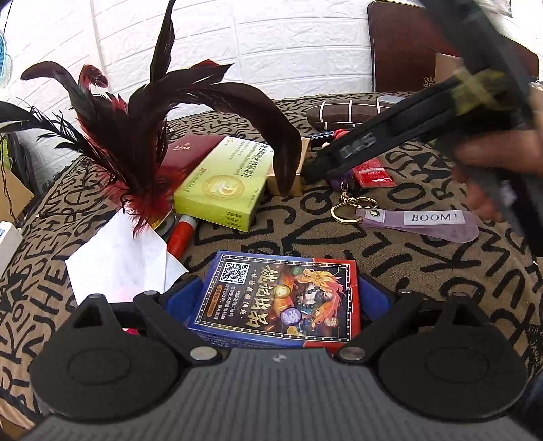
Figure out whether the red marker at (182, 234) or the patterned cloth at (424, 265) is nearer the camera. The patterned cloth.
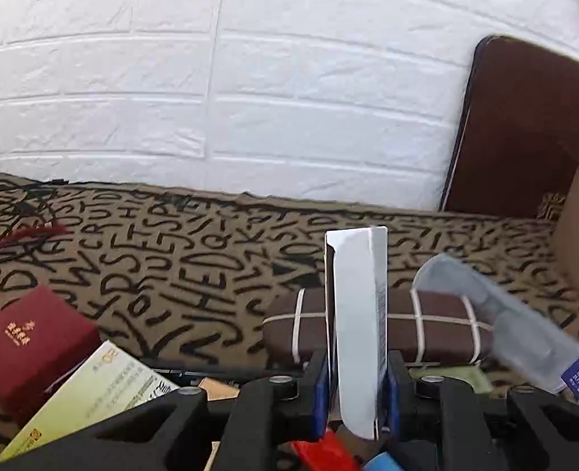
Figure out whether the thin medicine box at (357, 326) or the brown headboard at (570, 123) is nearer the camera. The thin medicine box.
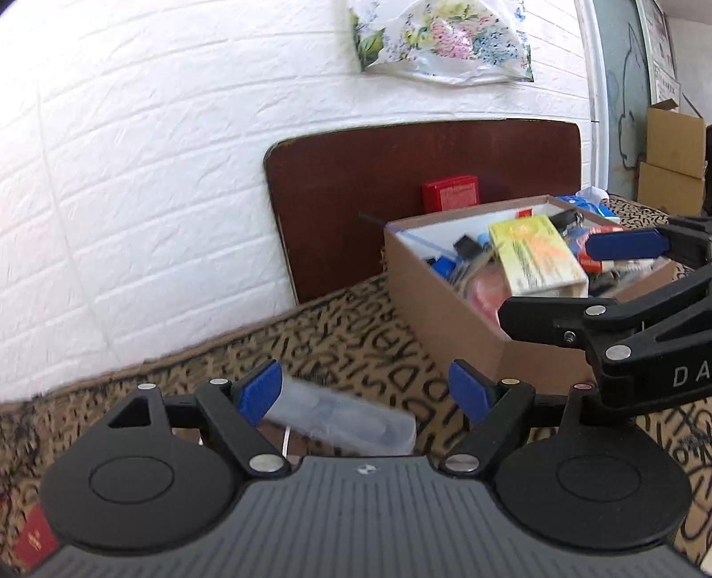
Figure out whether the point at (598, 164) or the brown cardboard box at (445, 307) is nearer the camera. The brown cardboard box at (445, 307).
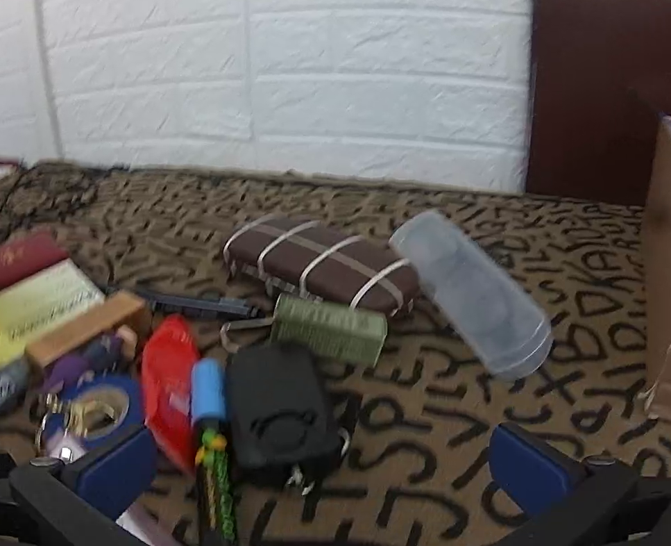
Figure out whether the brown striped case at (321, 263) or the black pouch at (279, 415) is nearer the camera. The black pouch.
